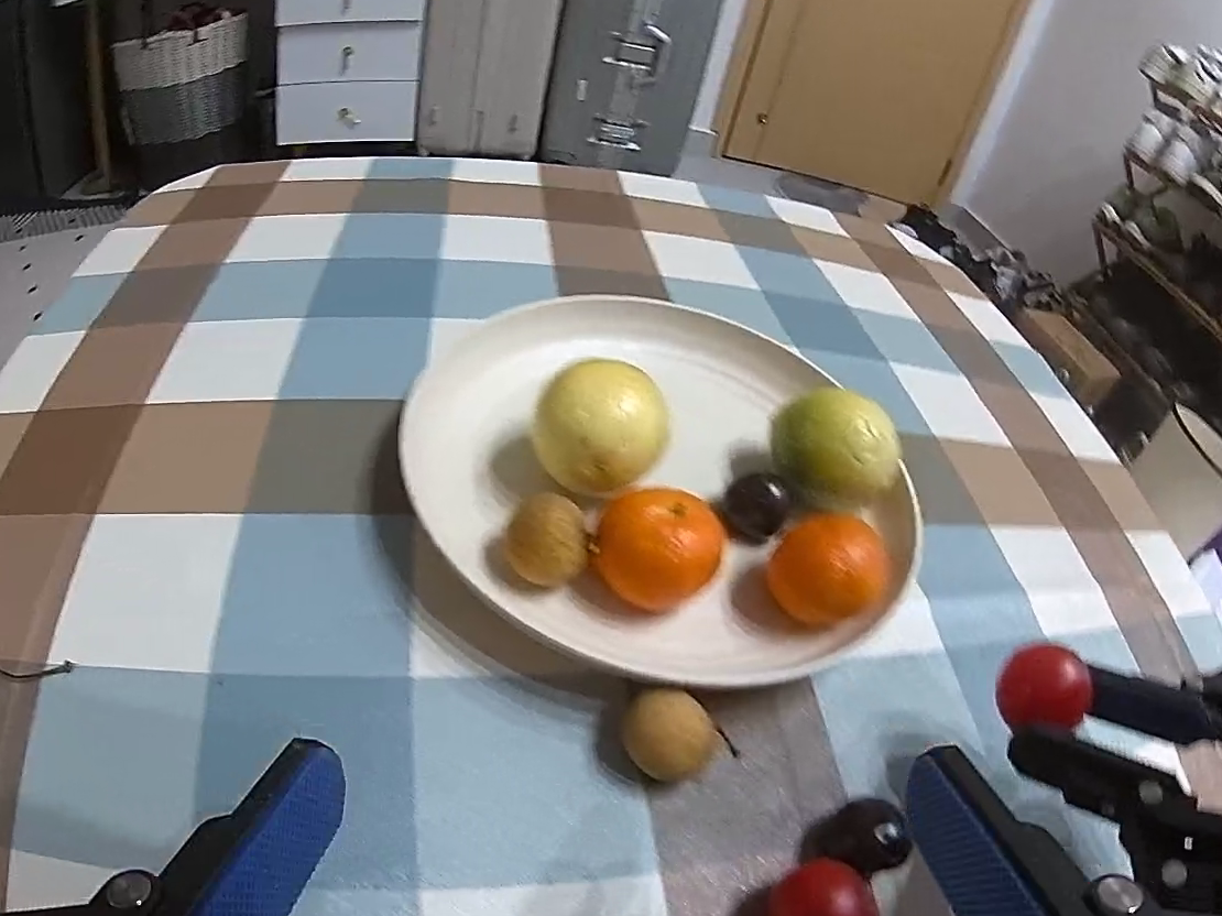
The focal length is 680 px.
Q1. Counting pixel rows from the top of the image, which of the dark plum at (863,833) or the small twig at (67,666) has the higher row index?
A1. the dark plum

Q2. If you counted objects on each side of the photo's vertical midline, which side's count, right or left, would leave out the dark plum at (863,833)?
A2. left

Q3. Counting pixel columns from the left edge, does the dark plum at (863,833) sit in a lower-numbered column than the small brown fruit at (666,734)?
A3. no

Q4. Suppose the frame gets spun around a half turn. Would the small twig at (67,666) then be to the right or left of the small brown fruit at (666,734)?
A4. right

